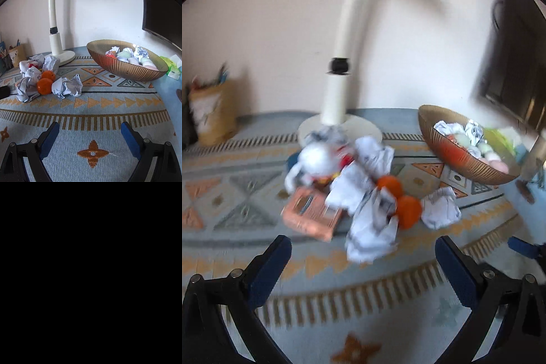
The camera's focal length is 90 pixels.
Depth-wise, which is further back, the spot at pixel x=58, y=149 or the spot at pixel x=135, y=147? Farther: the spot at pixel x=58, y=149
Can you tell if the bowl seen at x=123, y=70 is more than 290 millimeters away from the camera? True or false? false
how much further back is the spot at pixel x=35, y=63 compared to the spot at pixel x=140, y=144 It's 143 millimeters deeper.
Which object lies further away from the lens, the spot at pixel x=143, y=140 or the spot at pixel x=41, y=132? The more distant is the spot at pixel x=41, y=132.
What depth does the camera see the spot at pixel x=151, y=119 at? It's 137 millimeters away.
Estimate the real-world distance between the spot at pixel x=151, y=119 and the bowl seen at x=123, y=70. About 117 millimeters, straight-line.
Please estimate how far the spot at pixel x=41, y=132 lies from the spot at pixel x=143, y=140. That's roughly 153 millimeters.
